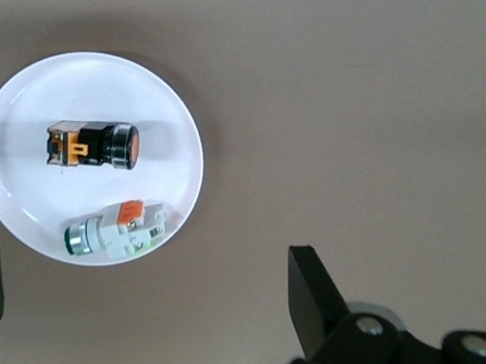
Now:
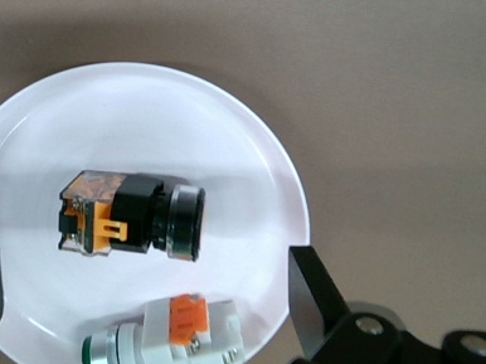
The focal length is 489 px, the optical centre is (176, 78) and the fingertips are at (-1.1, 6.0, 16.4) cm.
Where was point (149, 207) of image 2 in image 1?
[100, 136]
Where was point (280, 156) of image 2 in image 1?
[185, 112]
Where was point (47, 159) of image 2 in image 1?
[40, 113]
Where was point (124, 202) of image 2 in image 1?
[85, 133]
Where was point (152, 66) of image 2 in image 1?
[105, 54]
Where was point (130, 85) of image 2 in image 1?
[91, 65]
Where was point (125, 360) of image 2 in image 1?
[91, 237]
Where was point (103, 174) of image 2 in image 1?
[75, 121]
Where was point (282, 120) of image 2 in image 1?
[189, 89]
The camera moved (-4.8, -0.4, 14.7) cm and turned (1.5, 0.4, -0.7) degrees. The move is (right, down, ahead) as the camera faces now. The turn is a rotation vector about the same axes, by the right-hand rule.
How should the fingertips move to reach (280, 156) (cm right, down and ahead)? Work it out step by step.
Match in image 1: (185, 112)
Lens distortion: small
Corrected for the turn = (185, 112) rotated by (-1.5, -0.4, 0.7) degrees = (181, 125)
Disparity in x = 181 - 280 = -99 px
Pixels from centre = 181 - 176 = 5 px
Depth = (focal length * move right - pixels from centre * move ahead) / disparity = (489 * (-4.8) - 5 * 14.7) / (-99) = (-2347.2 - 73.5) / (-99) = -2420.7 / (-99) = 24.5 cm
Right of the camera = (x - centre x) * depth / focal length = (280 - 176) * 24.5 / 489 = 5.2 cm
Down from the camera = (y - centre y) * depth / focal length = (156 - 78) * 24.5 / 489 = 3.9 cm
From the fingertips = (right, down, depth) - fingertips = (5.2, 3.9, 24.5) - (-1.1, 6.0, 16.4) = (6.3, -2.1, 8.1) cm
Between the fingers? no
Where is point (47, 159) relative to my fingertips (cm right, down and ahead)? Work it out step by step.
Match in image 1: (40, 113)
Lens distortion: small
Corrected for the turn = (40, 113) rotated by (-1.5, -0.4, 0.7) degrees = (36, 124)
Disparity in y = 124 - 159 = -35 px
Pixels from centre = 124 - 78 = 46 px
Depth = (focal length * move down - pixels from centre * move ahead) / disparity = (489 * (-0.4) - 46 * 14.7) / (-35) = (-195.6 - 676.2) / (-35) = -871.8 / (-35) = 24.9 cm
Right of the camera = (x - centre x) * depth / focal length = (47 - 176) * 24.9 / 489 = -6.6 cm
Down from the camera = (y - centre y) * depth / focal length = (159 - 78) * 24.9 / 489 = 4.1 cm
From the fingertips = (right, down, depth) - fingertips = (-6.6, 4.1, 24.9) - (-1.1, 6.0, 16.4) = (-5.5, -1.9, 8.5) cm
Between the fingers? no
